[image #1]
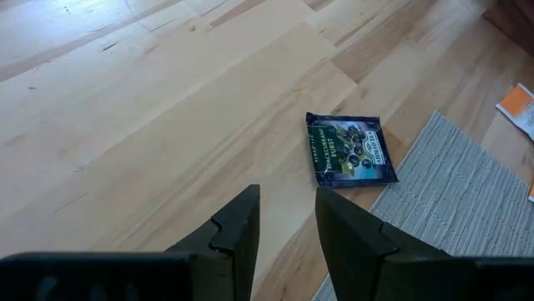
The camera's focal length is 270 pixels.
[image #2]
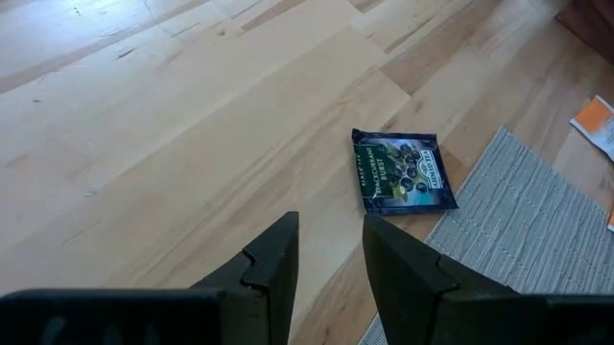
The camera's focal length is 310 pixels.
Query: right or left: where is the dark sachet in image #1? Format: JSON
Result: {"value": "right"}
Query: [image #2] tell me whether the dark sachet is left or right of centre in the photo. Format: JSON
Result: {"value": "right"}
